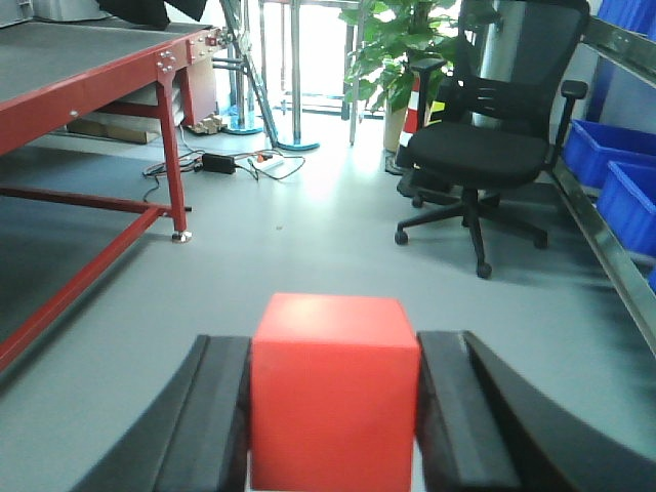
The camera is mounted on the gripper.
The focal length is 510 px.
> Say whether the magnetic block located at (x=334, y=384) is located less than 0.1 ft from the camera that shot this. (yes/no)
no
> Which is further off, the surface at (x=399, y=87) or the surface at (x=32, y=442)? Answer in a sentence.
Comparing the surface at (x=399, y=87) with the surface at (x=32, y=442), the object at greater depth is the surface at (x=399, y=87).
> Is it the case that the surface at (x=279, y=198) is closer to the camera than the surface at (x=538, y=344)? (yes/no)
no
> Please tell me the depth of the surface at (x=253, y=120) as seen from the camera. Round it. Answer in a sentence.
The distance between the lens and the surface at (x=253, y=120) is 11 ft.
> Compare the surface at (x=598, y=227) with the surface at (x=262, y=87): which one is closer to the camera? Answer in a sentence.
Checking the surface at (x=598, y=227) against the surface at (x=262, y=87), the one with less depth is the surface at (x=598, y=227).
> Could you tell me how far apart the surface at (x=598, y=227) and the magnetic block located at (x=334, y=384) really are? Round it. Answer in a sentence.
The 3D distance between the surface at (x=598, y=227) and the magnetic block located at (x=334, y=384) comes to 6 ft.
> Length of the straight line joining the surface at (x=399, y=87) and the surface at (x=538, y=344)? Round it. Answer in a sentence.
The 3D distance between the surface at (x=399, y=87) and the surface at (x=538, y=344) comes to 5 ft.
